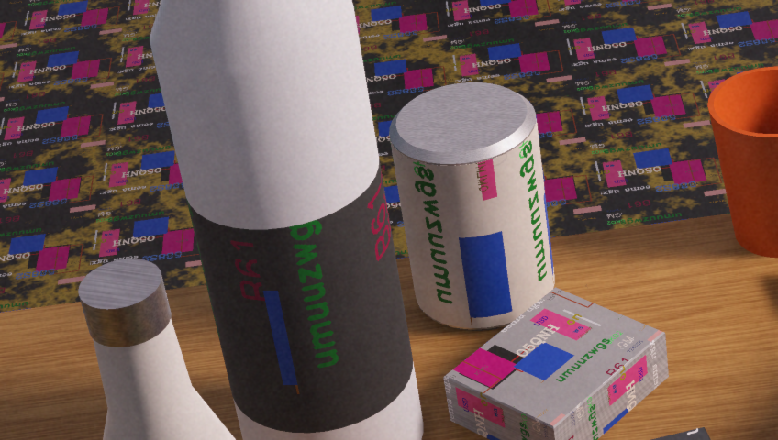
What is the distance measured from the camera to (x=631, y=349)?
0.97 metres

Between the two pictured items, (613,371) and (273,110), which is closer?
(273,110)

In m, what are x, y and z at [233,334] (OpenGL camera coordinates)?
(-0.071, -0.052, -0.921)

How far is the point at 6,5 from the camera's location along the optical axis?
10.147 ft

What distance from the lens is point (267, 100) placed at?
837 millimetres

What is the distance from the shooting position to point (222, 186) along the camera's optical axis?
866 mm

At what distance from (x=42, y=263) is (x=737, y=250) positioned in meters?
1.55

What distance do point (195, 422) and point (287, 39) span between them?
0.17 m

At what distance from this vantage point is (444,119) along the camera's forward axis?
101.4cm

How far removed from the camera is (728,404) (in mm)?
974

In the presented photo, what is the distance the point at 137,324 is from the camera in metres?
0.71

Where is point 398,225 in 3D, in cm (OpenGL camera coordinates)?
(1.2, -0.7, -245.5)

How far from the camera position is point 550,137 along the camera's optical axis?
2.57 metres

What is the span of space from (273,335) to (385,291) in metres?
0.06

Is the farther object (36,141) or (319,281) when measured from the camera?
(36,141)

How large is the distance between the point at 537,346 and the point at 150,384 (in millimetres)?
301

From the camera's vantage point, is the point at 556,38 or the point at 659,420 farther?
the point at 556,38
